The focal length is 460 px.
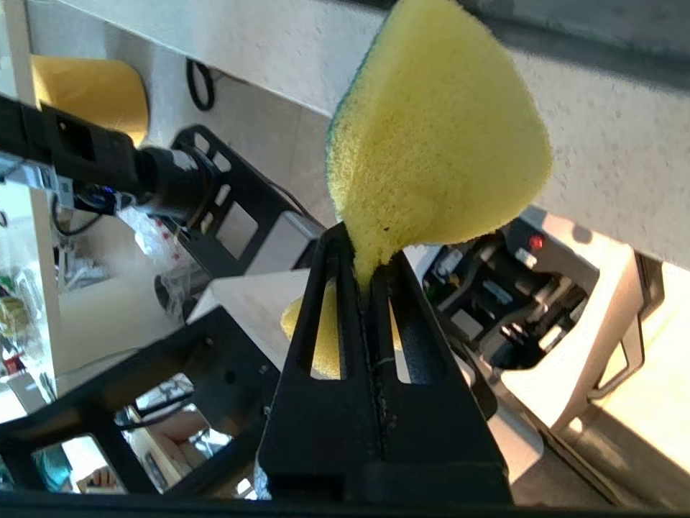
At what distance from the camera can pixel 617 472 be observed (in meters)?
1.246

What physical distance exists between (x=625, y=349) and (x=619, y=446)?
42.7 cm

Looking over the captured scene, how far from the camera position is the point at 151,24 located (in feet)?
1.997

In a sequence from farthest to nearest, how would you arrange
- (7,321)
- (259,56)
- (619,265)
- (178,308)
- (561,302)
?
(178,308) > (7,321) > (561,302) > (619,265) > (259,56)

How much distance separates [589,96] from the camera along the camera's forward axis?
12.76 inches

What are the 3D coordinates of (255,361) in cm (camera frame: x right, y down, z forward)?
(-5.6, 6.4, 28.4)

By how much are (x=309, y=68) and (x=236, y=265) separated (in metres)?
0.261

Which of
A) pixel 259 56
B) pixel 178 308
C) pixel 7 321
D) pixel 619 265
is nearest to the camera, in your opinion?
pixel 259 56

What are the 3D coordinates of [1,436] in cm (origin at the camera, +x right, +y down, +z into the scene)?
(-18.0, 9.3, 22.8)

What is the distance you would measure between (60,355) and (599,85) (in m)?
1.624

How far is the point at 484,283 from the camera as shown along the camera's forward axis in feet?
3.633

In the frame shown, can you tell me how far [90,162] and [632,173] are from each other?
480mm

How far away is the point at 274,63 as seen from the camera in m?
0.493

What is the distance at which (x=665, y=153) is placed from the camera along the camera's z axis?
1.009 feet

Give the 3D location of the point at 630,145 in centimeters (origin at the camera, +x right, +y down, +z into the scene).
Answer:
(18.8, -7.5, 31.8)

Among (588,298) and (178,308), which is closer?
(588,298)

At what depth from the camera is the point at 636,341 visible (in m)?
0.952

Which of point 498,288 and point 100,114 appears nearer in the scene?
point 498,288

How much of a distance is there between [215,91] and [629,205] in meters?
1.868

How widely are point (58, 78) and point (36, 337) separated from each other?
1106 mm

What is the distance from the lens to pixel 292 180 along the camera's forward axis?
174.0cm

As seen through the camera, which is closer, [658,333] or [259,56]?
[259,56]

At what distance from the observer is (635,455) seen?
121.6 cm
